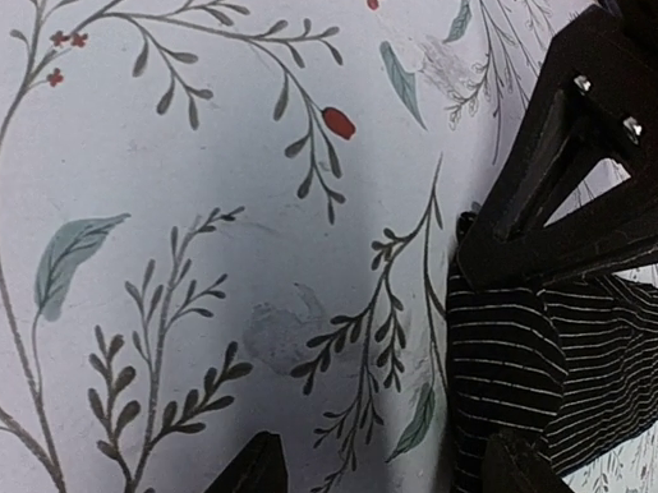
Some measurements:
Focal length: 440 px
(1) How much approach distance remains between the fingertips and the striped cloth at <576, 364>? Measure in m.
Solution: 0.057m
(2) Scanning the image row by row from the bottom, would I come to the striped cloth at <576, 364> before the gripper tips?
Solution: no
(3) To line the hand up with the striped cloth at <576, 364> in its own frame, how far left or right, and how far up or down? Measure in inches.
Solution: right 3.1in / down 1.2in
